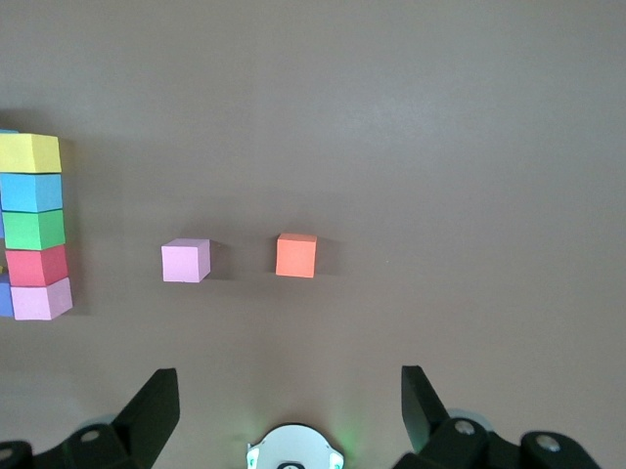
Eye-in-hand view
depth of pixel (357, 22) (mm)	593
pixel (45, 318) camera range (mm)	644
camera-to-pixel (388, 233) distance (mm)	657
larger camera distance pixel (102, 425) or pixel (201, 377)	pixel (201, 377)
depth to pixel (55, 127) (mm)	640
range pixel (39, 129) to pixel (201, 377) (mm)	527
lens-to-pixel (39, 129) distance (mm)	641
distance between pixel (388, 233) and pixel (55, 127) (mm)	599
